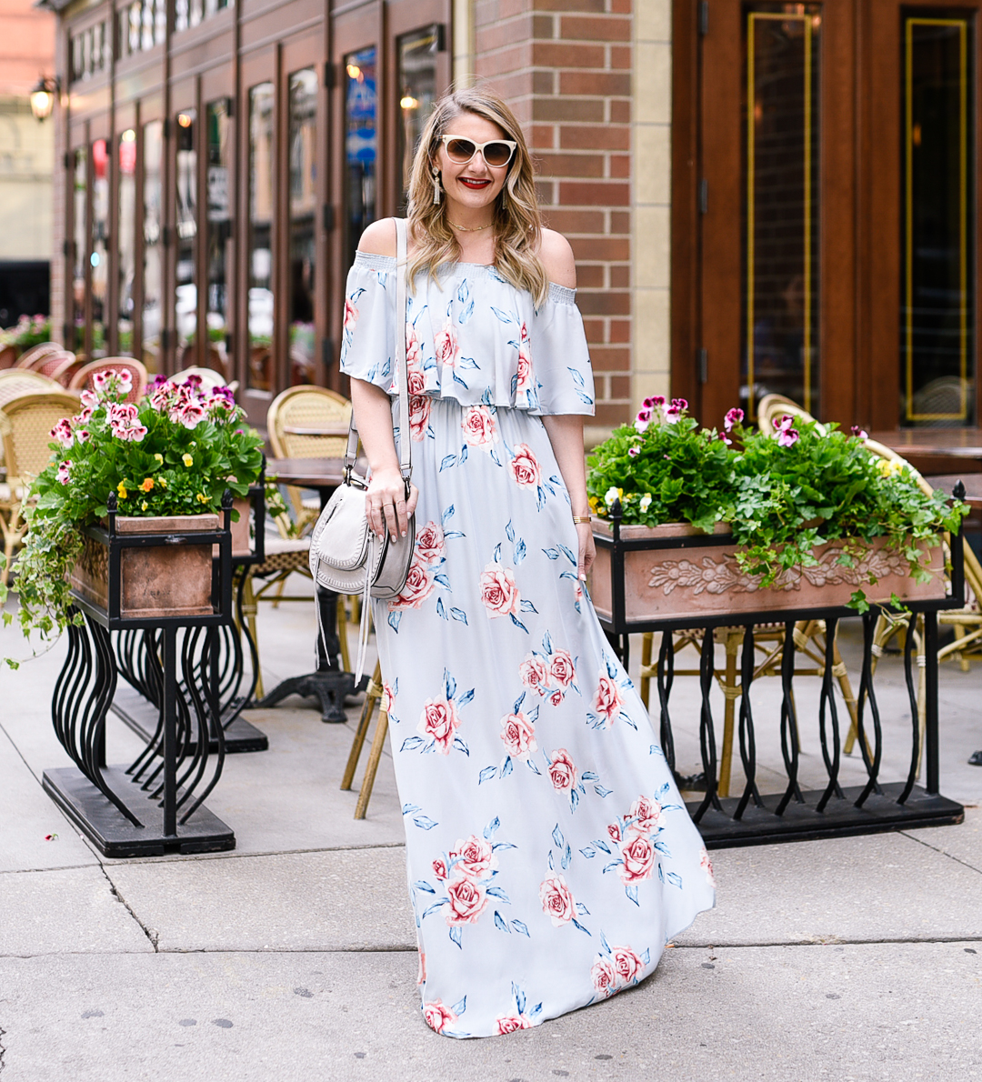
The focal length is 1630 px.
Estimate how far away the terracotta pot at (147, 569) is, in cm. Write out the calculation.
Endpoints: (71, 572), (212, 572)
Physical size: about 37.1 cm
Size in pixels = 212 - 71 = 141 px
Depth = focal length * physical size / size in pixels = 1630 * 37.1 / 141 = 428.9 cm
